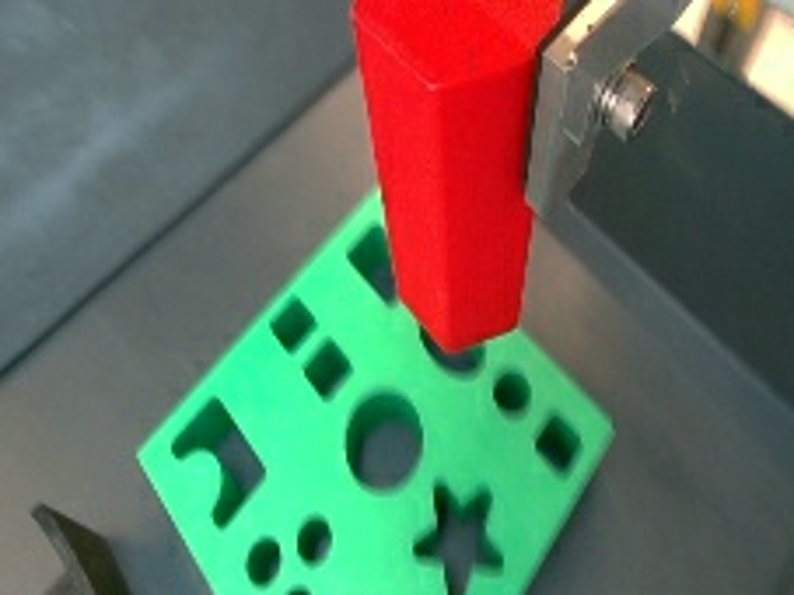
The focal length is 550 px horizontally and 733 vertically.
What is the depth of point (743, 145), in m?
0.362
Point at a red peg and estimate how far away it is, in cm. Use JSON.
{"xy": [456, 5], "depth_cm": 12.5}
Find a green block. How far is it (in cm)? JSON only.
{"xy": [323, 477], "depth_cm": 35.6}
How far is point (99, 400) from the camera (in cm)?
42.9
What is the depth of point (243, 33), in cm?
53.1
